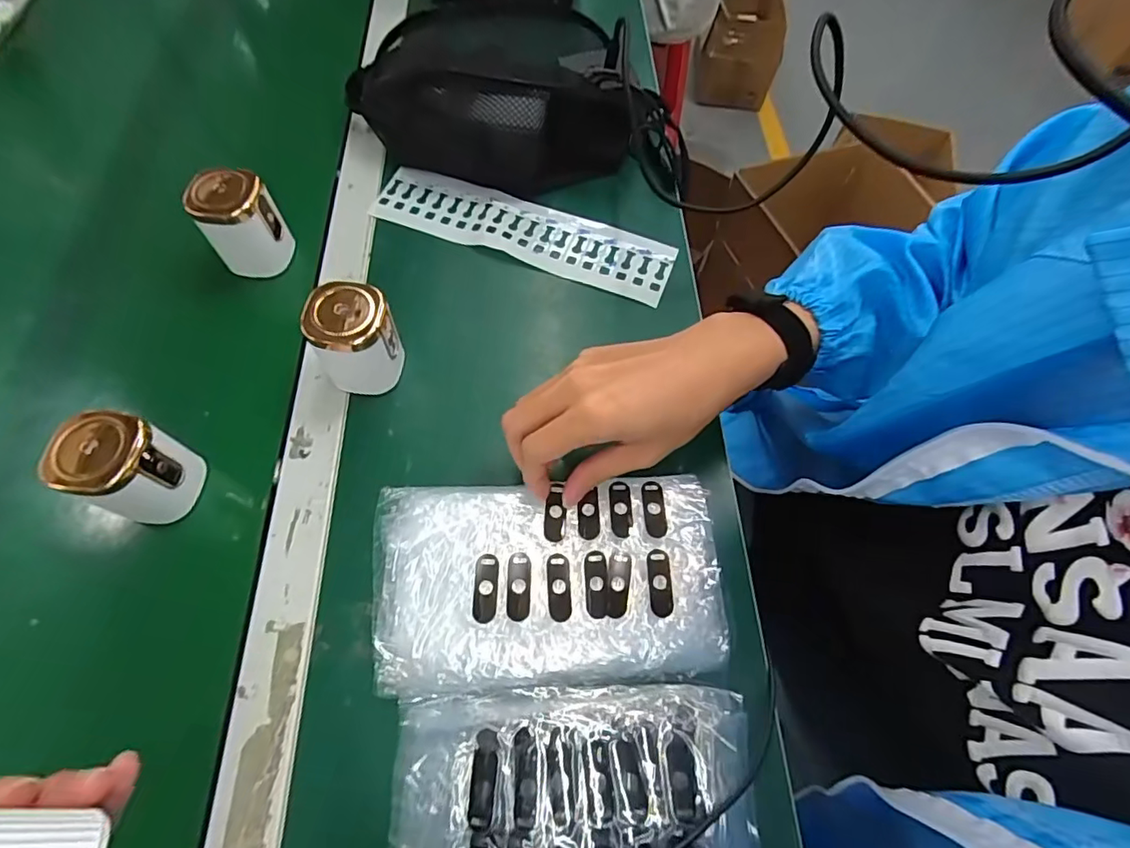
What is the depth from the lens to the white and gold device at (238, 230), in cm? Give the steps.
Edges: (204, 170), (281, 274)
True size across the line of sight ≈ 10.9 cm
Size in the image = √((281 - 204)² + (274 - 170)²) = 129 px
Focal length ≈ 540 px
Depth = focal length · true size / size in the image = 540 · 10.9 / 129 = 45.6 cm
